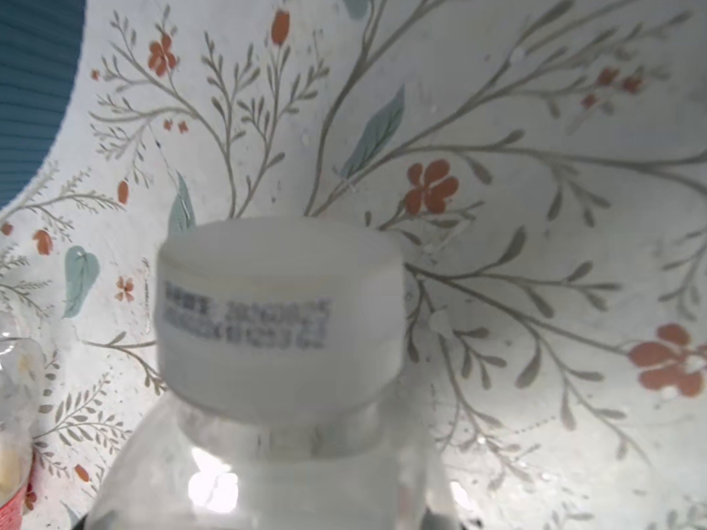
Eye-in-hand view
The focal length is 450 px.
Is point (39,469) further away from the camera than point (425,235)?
Yes.
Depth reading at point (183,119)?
15.8cm.
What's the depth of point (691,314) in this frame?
13.1cm.
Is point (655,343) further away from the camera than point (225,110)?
No.
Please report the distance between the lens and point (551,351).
13.9cm.
